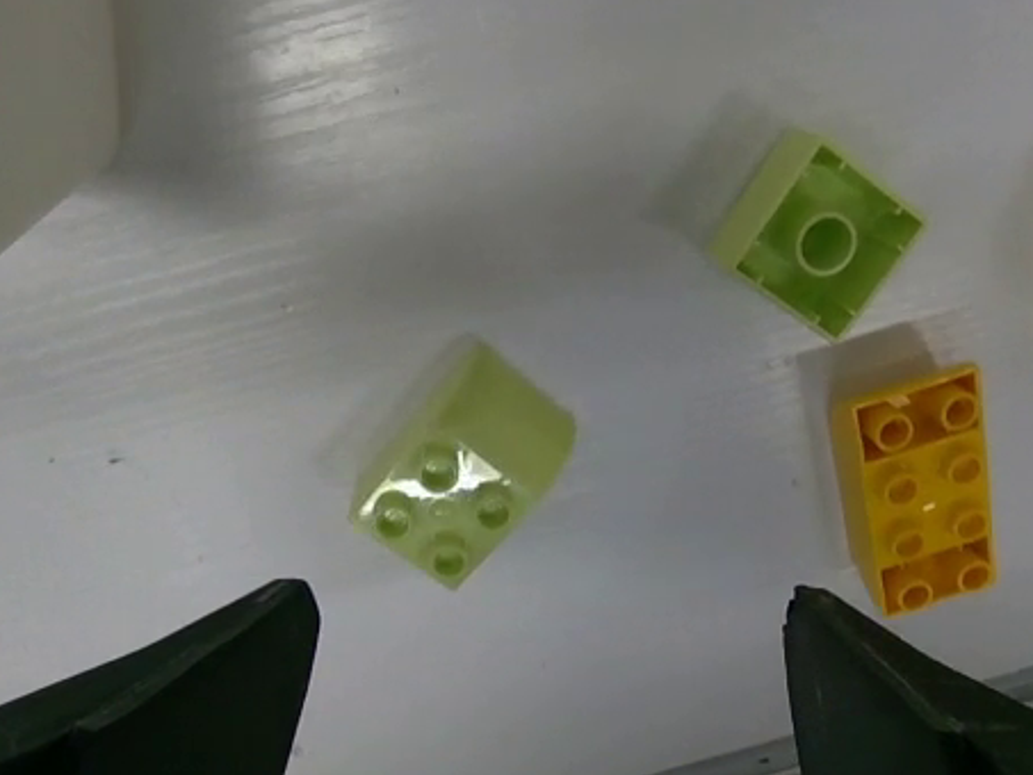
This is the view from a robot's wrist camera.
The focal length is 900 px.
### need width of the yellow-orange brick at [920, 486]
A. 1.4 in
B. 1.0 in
A.

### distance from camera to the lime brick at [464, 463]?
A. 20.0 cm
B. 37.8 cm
A.

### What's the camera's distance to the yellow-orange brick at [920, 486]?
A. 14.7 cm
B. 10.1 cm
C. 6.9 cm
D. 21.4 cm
D.

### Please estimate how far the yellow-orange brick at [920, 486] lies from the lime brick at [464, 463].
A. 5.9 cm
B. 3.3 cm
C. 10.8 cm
C.

